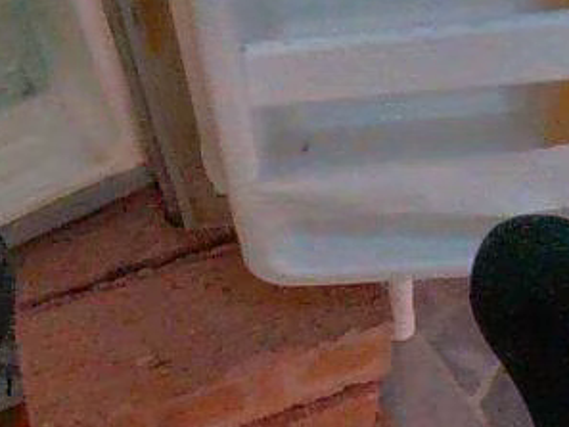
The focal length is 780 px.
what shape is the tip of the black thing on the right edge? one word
Rounded
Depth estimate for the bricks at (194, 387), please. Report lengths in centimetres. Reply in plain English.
The estimated depth of the bricks at (194, 387) from the camera is 40.2cm.
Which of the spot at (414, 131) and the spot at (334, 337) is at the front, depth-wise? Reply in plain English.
Between the spot at (414, 131) and the spot at (334, 337), the one closer to the camera is the spot at (414, 131).
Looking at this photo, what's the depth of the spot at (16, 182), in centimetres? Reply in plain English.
Looking through the camera, the spot at (16, 182) is about 42.5cm away.
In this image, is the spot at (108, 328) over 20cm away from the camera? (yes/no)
Yes.
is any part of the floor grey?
Yes, at the lower right.
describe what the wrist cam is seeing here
A white slatted piece, possibly furniture, with rounded corners fills the upper right, with a short white peg or leg below it. Beneath it is a reddish-brown brick-like step next to a grey tiled floor, and a pale framed panel stands at the left. Dark rounded shapes, probably the gripper, show at the right and left edges.
